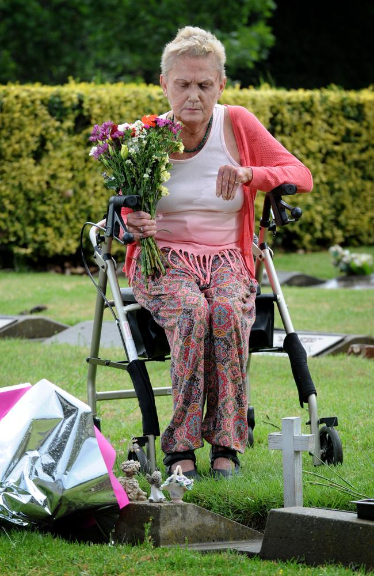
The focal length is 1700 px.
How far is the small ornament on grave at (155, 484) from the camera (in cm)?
599.6
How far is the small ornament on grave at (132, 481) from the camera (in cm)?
616.5
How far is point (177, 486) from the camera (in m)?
5.981
